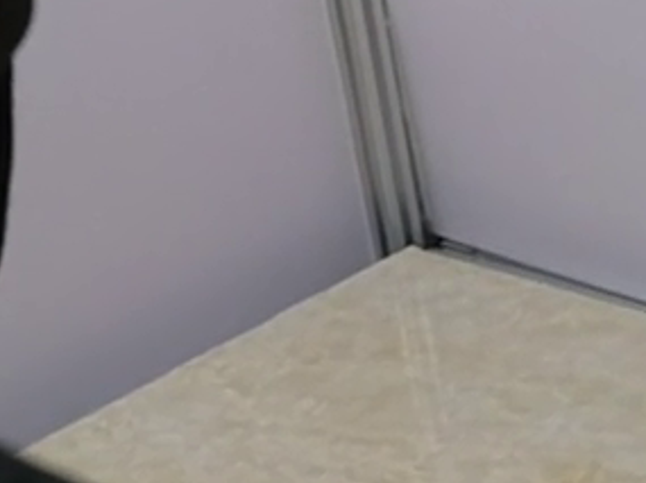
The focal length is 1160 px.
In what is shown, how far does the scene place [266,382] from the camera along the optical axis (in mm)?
722

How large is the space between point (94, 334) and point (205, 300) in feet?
0.30

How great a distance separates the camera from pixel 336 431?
2.136ft

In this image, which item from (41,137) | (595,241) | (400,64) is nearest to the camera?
(41,137)

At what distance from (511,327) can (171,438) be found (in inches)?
8.81

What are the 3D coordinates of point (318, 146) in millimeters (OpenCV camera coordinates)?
(-3, -73, 881)

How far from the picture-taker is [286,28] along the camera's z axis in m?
0.84

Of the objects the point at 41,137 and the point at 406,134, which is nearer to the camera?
the point at 41,137

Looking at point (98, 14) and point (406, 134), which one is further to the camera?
point (406, 134)

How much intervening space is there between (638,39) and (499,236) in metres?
0.22

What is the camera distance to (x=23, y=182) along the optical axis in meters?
0.73

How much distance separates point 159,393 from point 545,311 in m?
0.25

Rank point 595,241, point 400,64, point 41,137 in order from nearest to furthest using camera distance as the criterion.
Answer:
1. point 41,137
2. point 595,241
3. point 400,64

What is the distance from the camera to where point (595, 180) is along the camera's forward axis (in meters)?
0.76

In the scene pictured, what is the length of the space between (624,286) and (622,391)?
6.21 inches

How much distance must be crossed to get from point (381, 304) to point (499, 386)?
150 mm

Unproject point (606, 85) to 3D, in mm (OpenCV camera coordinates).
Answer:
(179, -99, 718)

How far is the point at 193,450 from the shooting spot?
0.66 m

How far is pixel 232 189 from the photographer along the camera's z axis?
837 mm

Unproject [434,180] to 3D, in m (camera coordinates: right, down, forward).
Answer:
(0.087, -0.048, 0.900)

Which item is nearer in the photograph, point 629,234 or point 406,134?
point 629,234

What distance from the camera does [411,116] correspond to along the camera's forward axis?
2.922 feet

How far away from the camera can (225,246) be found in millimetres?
843
